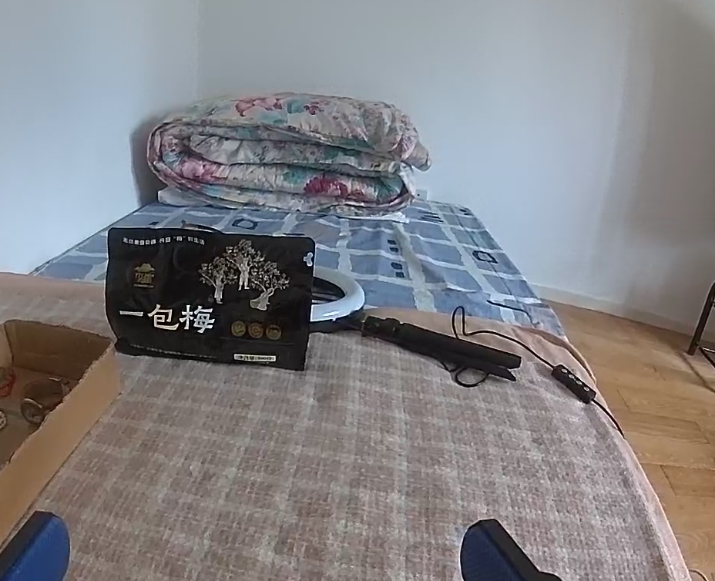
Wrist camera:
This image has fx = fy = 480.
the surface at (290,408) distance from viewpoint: 46 centimetres
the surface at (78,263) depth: 81 centimetres
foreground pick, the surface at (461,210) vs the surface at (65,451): the surface at (65,451)
